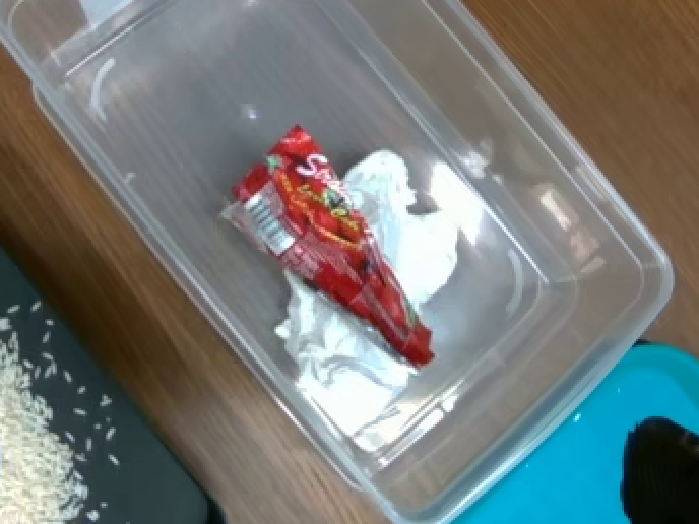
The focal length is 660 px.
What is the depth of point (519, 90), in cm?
33.0
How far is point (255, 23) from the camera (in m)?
0.42
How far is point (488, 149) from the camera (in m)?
0.40
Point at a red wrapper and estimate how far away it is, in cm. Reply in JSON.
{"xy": [295, 212], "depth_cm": 33.7}
